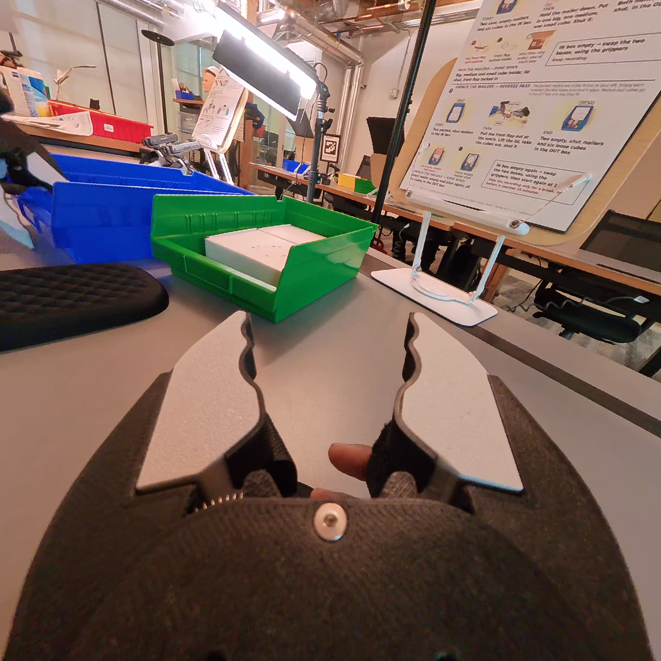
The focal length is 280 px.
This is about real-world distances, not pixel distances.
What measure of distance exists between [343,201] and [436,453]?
251.8cm

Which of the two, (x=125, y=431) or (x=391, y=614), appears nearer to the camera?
(x=391, y=614)

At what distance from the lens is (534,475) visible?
0.062 meters

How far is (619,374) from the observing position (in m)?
0.424

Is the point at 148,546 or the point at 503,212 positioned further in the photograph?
the point at 503,212

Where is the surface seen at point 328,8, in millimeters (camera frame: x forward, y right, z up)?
(3930, -32, 4559)

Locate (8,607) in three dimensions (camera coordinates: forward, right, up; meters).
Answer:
(0.116, -0.135, -0.116)

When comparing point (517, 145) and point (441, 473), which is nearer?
point (441, 473)

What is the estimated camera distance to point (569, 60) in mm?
368

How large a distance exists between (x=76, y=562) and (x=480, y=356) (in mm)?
416

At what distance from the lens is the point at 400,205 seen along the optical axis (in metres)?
2.142

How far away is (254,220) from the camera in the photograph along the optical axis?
512 mm

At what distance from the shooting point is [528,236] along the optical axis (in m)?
0.401

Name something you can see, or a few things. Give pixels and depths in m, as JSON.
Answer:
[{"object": "grey table", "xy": [322, 375], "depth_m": 0.280}, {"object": "light bar", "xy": [264, 71], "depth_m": 0.728}, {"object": "white stand", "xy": [436, 296], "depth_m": 0.527}, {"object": "green bin", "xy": [314, 272], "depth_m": 0.361}, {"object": "instruction board", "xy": [536, 107], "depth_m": 0.392}, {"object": "blue bin", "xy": [107, 214], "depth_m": 0.354}]

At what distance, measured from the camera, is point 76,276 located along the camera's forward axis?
305mm

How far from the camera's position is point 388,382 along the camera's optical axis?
0.293 metres

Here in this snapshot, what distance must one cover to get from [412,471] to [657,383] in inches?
23.66

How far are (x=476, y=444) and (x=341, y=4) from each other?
563.8cm
